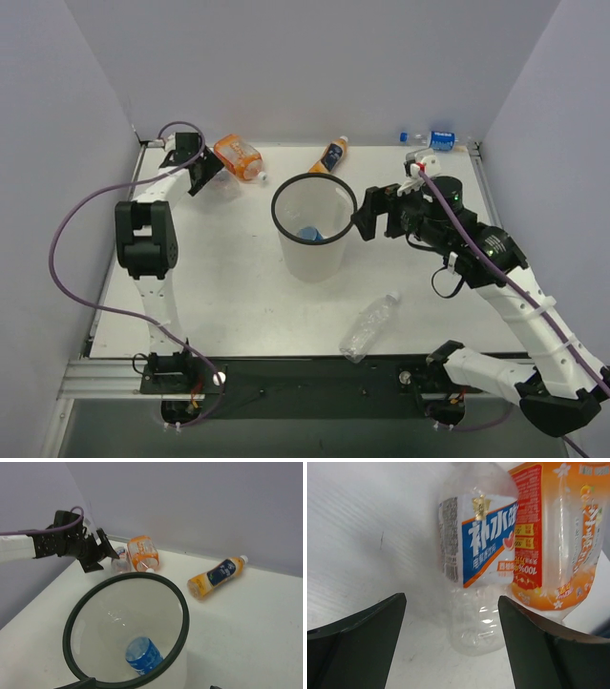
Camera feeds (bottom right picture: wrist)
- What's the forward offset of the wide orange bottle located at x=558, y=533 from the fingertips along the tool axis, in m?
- about 0.048 meters
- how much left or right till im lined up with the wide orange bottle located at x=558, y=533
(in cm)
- right 8.9 centimeters
